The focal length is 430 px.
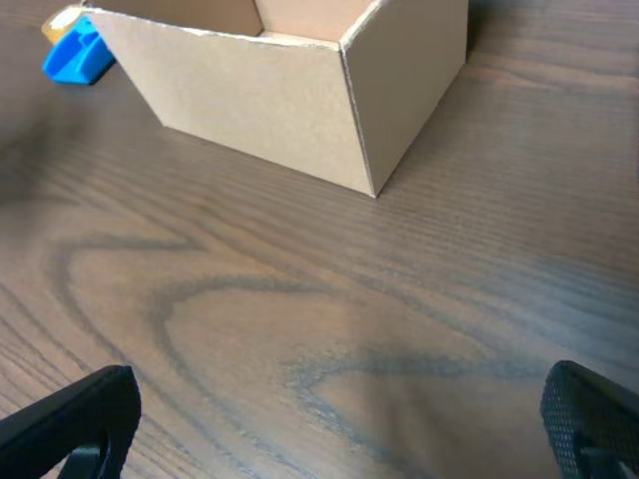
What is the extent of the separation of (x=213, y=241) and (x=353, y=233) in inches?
3.38

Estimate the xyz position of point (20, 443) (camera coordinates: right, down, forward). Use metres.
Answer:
(-0.045, 0.031, 0.066)

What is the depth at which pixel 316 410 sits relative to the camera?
0.637 feet

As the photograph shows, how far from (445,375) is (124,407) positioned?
138mm

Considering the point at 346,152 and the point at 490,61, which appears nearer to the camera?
the point at 346,152

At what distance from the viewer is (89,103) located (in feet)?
1.270

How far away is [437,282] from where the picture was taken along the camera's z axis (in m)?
0.213

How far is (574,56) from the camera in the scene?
27.7cm

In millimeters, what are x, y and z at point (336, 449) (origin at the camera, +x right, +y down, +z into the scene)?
(7, 89, 183)

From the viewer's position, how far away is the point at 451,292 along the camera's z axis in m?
0.208

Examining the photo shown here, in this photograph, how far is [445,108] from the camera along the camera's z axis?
0.913 ft

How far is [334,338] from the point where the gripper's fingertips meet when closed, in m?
0.117

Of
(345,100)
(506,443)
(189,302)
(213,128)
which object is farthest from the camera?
(213,128)

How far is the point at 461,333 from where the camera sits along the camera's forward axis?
0.645 ft

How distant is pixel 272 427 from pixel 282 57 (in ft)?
0.541

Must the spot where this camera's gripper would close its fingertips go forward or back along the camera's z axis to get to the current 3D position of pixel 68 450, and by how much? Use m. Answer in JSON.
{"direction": "back", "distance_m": 0.019}

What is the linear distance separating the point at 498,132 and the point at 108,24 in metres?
0.237

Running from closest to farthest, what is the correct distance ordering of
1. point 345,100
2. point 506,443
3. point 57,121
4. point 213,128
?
point 506,443
point 345,100
point 213,128
point 57,121

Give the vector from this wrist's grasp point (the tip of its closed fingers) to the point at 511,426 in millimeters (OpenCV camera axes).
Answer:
(74, 41, 76)

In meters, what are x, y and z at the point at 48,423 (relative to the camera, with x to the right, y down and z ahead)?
(-0.044, 0.030, 0.071)

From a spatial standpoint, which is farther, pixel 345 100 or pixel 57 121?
pixel 57 121

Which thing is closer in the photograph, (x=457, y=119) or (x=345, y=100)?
(x=345, y=100)

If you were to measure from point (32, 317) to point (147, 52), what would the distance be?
173 mm

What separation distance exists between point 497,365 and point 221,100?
20.2 cm

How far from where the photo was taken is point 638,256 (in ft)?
0.639

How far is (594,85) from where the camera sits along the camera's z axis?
25.9 centimetres

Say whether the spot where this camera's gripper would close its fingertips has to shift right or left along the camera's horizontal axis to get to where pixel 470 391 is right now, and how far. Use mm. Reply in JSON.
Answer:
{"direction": "right", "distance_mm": 61}
